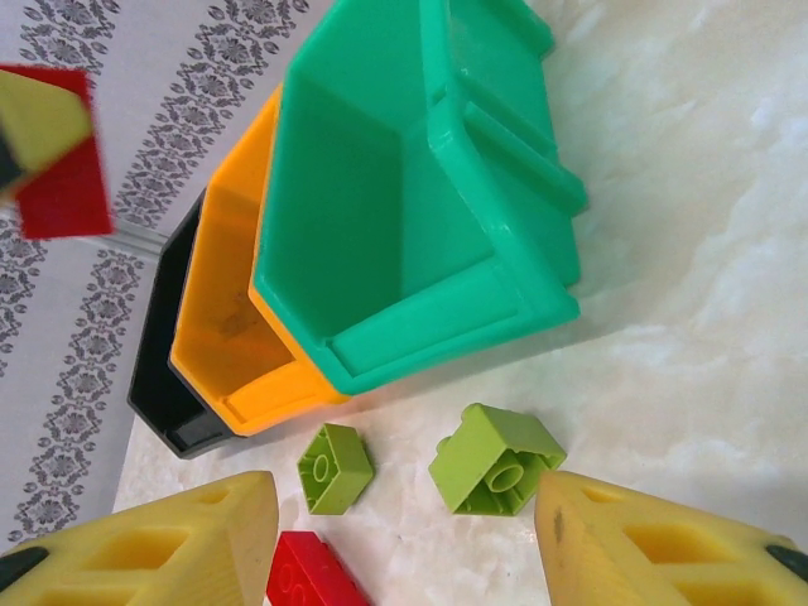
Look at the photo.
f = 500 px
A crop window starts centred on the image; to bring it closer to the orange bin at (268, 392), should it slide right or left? left
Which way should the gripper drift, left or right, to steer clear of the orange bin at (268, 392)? right
